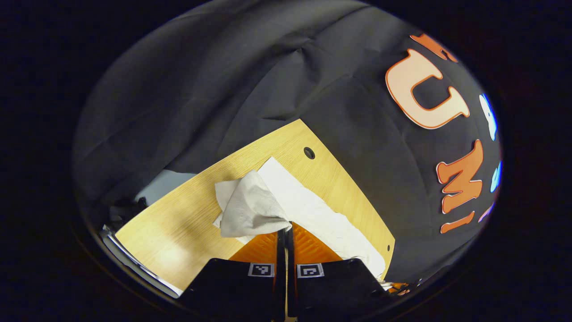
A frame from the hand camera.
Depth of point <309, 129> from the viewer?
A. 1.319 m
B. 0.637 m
B.

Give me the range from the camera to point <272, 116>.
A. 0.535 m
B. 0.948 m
A.

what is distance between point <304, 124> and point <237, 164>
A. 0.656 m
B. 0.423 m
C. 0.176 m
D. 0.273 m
B.

